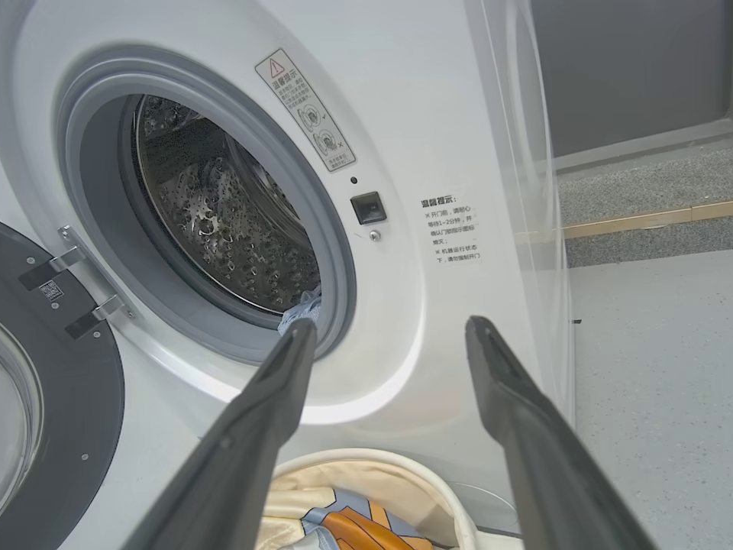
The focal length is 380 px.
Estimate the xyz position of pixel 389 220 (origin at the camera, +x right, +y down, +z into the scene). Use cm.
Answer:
(1.7, -4.0, 27.8)

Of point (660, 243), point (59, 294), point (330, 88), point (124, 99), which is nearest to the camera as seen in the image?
point (330, 88)

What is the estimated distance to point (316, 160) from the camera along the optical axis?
0.275m

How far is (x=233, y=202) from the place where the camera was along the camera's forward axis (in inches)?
28.51

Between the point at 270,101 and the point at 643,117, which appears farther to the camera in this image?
the point at 643,117

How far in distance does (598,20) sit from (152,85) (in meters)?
1.065

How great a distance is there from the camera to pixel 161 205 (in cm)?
52.6

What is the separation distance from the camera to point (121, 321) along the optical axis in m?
0.532

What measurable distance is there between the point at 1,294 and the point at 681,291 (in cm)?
107.6

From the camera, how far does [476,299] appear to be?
0.265 m

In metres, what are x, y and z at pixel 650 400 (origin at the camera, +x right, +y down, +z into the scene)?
(0.452, 0.201, 0.562)

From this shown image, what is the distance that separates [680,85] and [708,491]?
96.1 centimetres

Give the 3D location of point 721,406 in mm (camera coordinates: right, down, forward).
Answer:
(527, 196, 509)

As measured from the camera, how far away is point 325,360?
0.419m

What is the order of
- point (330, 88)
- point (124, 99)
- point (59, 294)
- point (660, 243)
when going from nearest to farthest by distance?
point (330, 88)
point (124, 99)
point (59, 294)
point (660, 243)

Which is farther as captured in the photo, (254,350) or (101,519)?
(101,519)

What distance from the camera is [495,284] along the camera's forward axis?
25.2 cm

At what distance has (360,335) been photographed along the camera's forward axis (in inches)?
14.59

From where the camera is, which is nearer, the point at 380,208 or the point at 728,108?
the point at 380,208

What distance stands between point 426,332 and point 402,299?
0.035 m

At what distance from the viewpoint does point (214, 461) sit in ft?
0.213

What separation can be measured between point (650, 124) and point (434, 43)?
110.7 cm

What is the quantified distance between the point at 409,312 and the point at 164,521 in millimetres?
272
